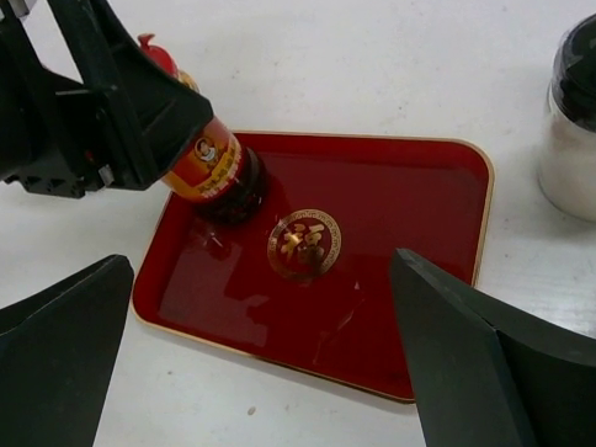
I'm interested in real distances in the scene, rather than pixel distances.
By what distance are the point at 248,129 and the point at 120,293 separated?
29.8 cm

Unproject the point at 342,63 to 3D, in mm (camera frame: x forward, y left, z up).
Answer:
(410, -38, 137)

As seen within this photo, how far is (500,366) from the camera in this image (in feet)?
0.256

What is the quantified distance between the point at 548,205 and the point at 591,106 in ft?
0.337

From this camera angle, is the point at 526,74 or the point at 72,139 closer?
the point at 72,139

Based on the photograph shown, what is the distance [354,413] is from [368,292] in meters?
0.072

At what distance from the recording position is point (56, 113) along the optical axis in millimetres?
198

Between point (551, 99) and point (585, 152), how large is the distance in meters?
0.030

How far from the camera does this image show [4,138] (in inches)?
7.45

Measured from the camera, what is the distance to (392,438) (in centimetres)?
27.7

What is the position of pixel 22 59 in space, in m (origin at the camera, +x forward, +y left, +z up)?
(0.184, 0.110, 0.065)

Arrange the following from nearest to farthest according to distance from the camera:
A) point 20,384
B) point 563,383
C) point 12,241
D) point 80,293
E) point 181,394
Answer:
point 563,383 < point 20,384 < point 80,293 < point 181,394 < point 12,241

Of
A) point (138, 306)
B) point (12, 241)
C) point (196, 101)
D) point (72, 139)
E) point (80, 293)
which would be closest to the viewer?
point (80, 293)

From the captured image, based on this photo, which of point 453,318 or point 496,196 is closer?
point 453,318

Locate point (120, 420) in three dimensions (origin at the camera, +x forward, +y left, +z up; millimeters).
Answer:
(342, 126, -139)

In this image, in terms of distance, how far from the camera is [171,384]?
1.114 feet

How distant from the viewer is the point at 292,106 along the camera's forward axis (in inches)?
16.17

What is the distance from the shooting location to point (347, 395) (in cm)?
29.5

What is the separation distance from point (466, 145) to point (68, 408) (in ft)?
0.909

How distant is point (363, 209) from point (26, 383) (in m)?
0.275

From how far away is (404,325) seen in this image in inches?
5.35

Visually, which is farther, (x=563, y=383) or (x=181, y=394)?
(x=181, y=394)

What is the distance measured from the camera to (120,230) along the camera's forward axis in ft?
1.382
